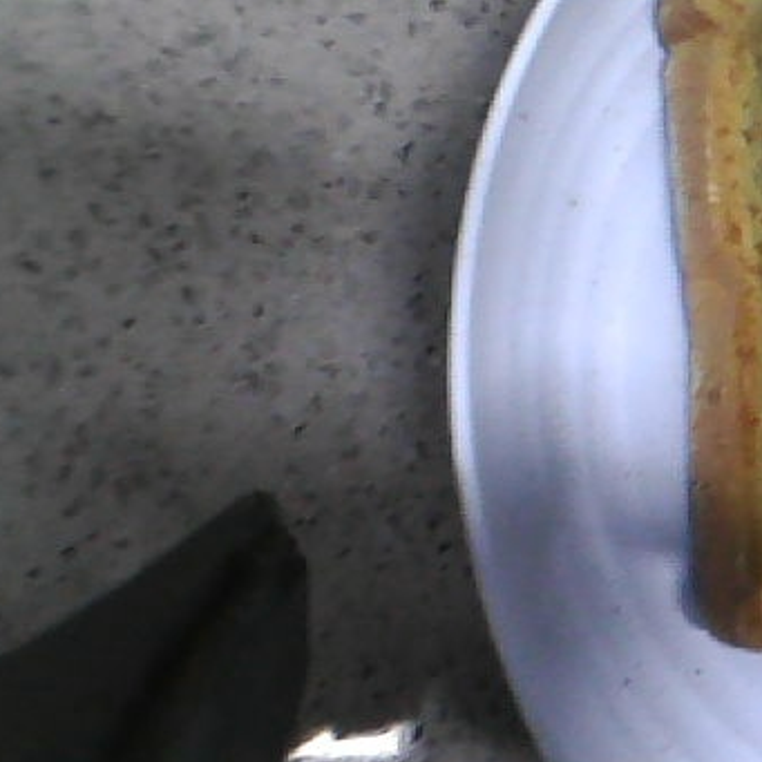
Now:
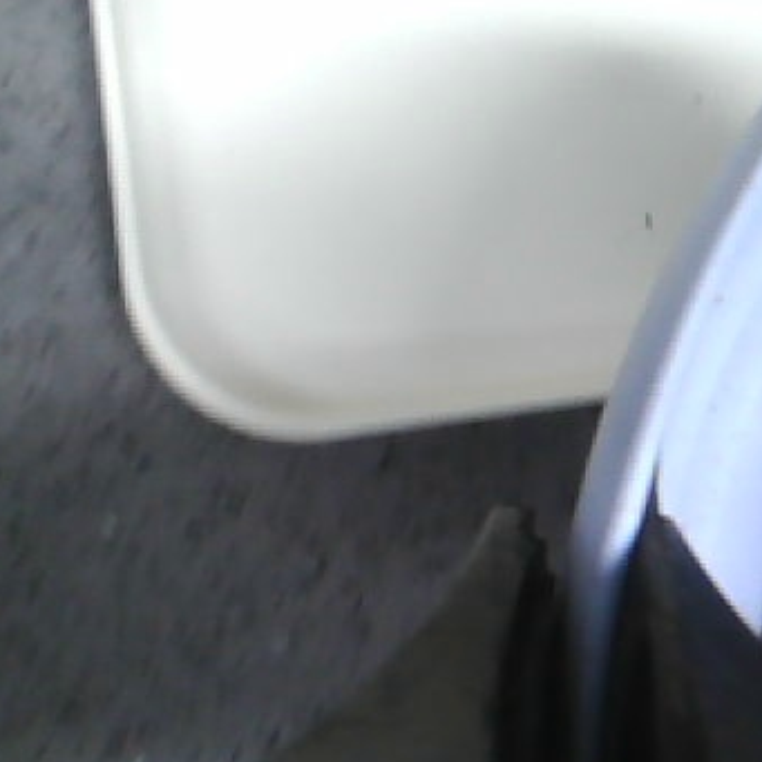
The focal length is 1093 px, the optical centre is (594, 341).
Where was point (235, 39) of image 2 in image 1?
out of view
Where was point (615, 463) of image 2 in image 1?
moved
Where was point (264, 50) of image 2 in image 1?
out of view
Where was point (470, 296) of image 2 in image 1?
out of view
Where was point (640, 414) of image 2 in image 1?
moved
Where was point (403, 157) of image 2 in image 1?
out of view
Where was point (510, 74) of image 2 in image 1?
out of view
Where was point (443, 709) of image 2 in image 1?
on the gripper
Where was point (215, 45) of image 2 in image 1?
out of view
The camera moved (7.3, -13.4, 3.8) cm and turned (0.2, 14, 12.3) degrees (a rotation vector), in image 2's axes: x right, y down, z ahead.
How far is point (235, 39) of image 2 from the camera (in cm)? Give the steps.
Match in image 1: out of view, so can't triangulate
Depth by eye ≈ 23.9 cm
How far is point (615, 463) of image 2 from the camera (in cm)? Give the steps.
Match in image 1: it moved, so can't triangulate
Depth by eye ≈ 11.0 cm
